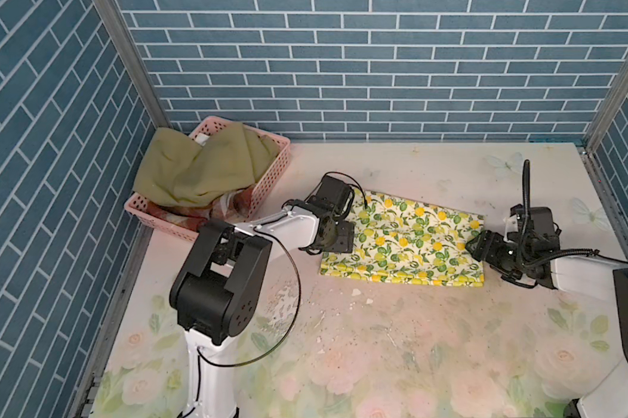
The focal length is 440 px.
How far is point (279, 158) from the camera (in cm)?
111.1
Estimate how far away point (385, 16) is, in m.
0.981
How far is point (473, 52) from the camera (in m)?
1.061
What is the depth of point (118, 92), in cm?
102.0
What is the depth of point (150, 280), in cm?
96.5
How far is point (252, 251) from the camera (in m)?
0.545
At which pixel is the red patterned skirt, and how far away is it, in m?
(232, 206), 0.946 m
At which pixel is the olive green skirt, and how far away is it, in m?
(173, 168), 1.088 m
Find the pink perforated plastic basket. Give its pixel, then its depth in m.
(134, 205), 1.022 m
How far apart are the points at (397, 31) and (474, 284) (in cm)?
59.8
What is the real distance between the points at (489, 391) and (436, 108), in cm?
69.8
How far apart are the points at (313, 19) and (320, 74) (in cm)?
14.9
